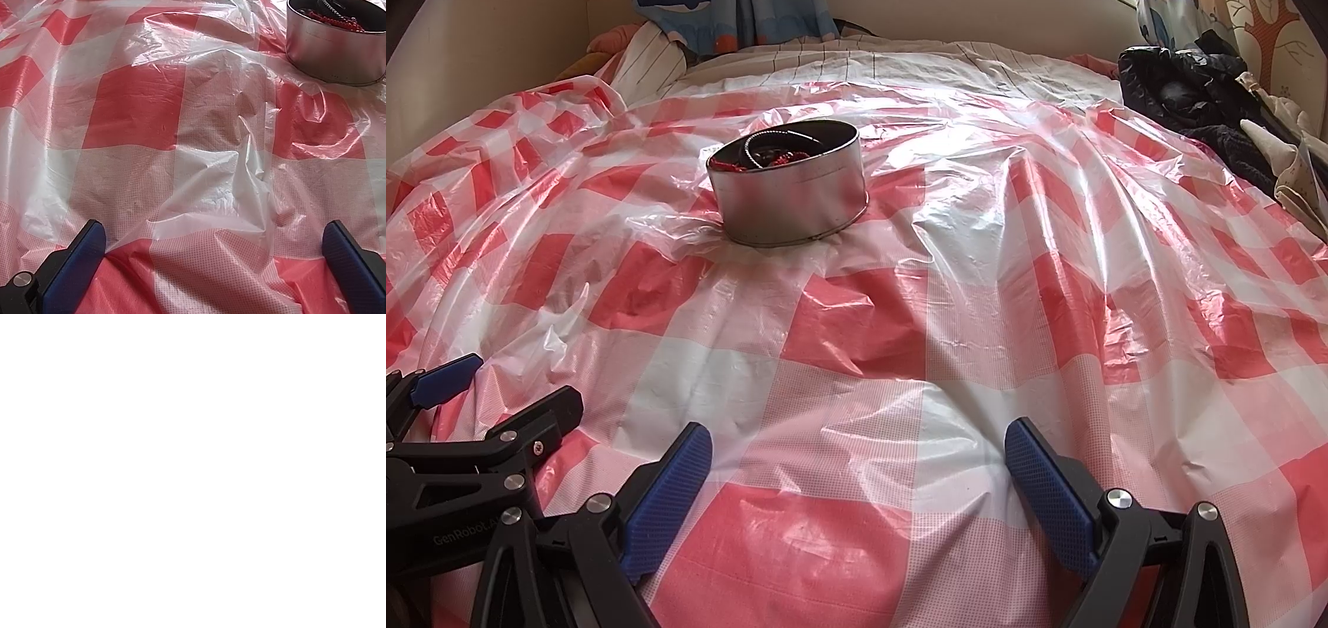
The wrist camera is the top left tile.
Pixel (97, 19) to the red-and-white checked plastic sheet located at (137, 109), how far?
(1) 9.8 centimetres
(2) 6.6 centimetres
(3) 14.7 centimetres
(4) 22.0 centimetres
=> 3
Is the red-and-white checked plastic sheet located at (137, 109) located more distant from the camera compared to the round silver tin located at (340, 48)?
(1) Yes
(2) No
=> 2
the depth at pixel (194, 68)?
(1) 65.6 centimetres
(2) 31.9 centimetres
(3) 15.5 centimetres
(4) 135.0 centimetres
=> 3
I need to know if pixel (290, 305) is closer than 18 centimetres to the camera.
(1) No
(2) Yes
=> 2
